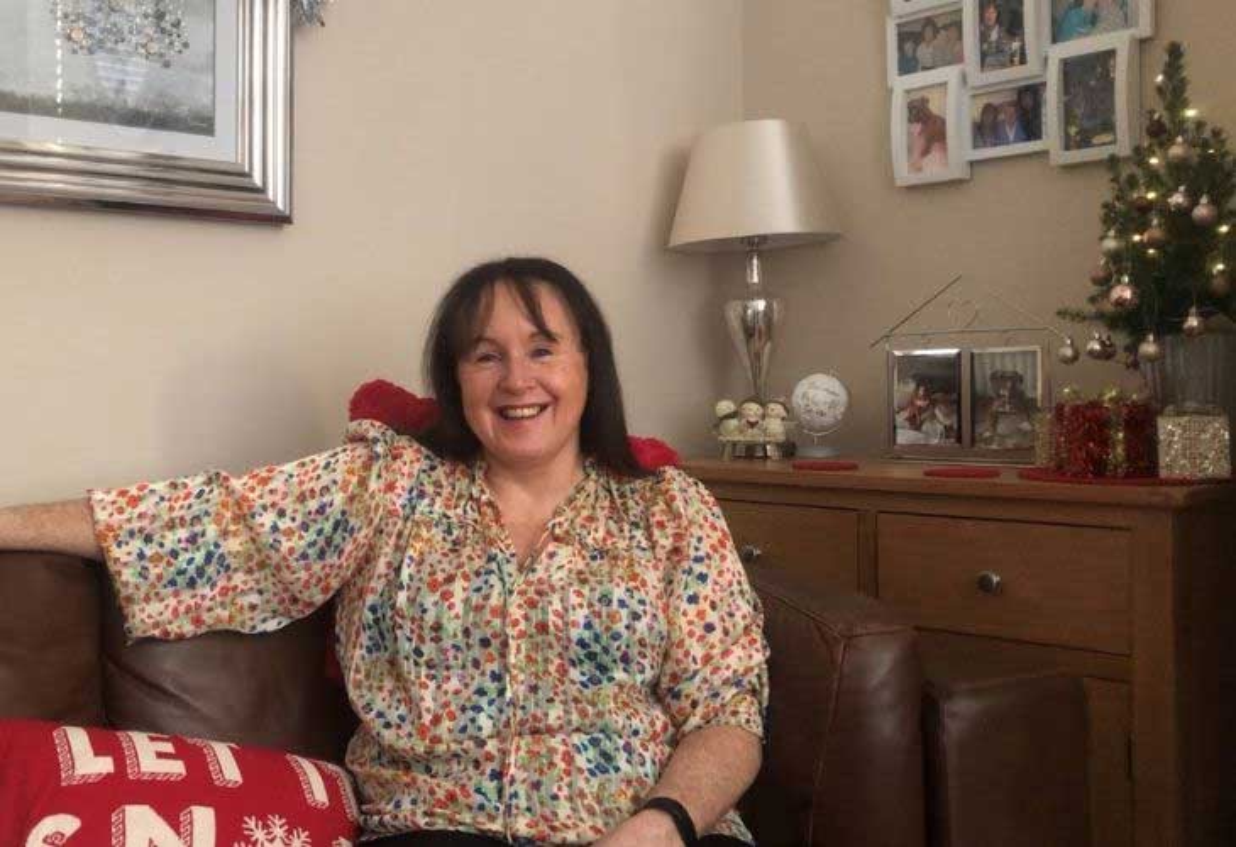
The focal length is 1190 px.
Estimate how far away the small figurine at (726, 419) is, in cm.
253.3
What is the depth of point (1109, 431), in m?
1.901
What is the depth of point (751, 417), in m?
2.494
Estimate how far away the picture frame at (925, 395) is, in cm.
235.5
